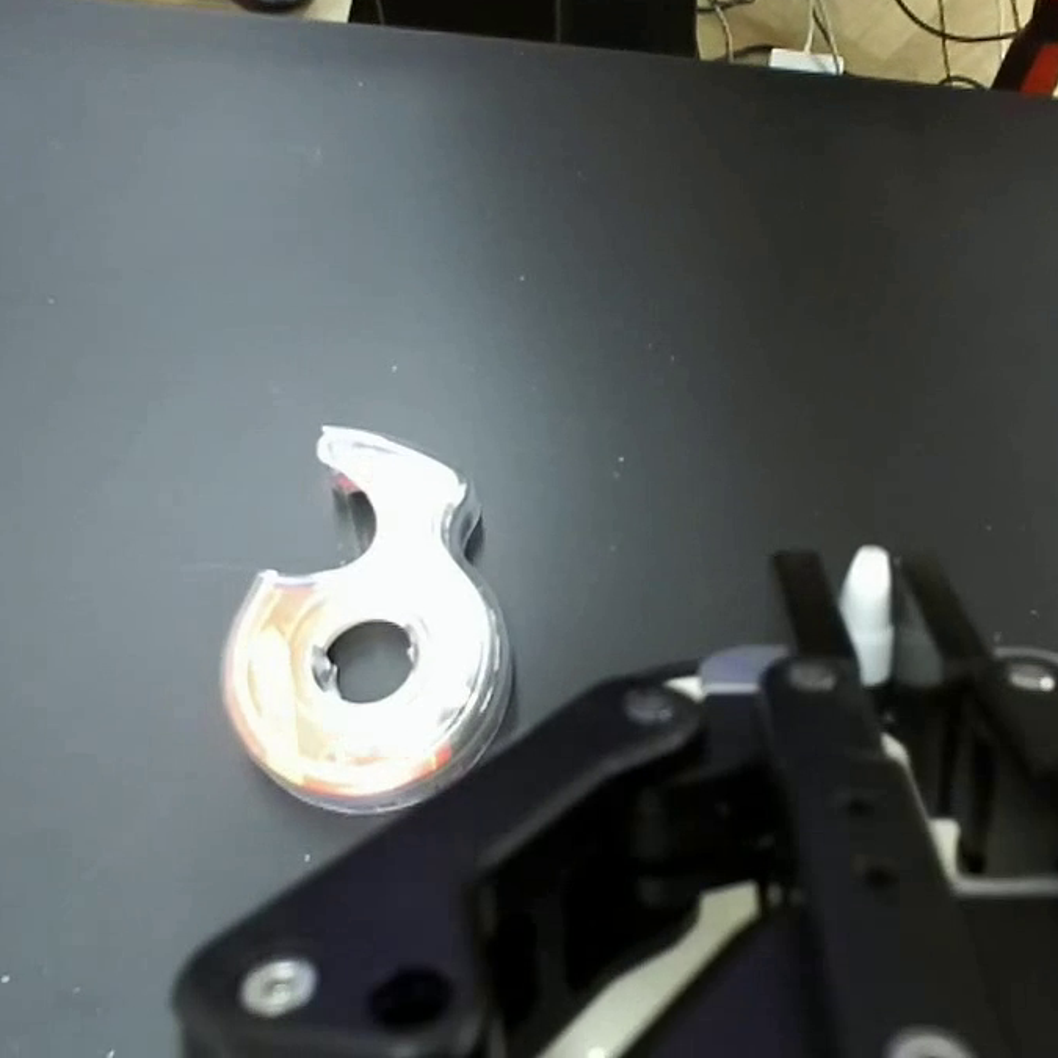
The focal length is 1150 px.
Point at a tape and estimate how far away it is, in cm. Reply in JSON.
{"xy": [398, 590], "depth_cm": 27.9}
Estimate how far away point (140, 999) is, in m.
0.251
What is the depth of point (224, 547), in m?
0.295
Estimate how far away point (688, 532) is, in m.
0.306
